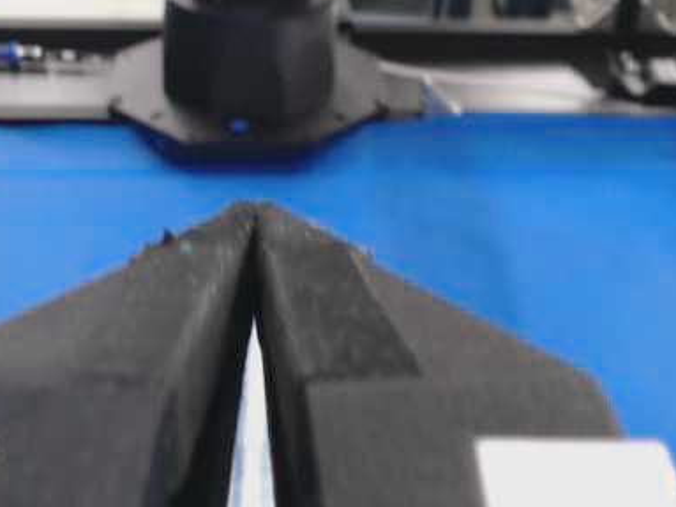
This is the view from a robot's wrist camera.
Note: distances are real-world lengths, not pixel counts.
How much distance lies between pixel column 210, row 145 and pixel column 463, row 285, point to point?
about 196 millimetres
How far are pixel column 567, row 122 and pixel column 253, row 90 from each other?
about 224 millimetres
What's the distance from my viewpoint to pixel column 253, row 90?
about 740 millimetres
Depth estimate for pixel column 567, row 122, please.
about 798 millimetres
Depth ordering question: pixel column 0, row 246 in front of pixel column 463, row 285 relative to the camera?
yes
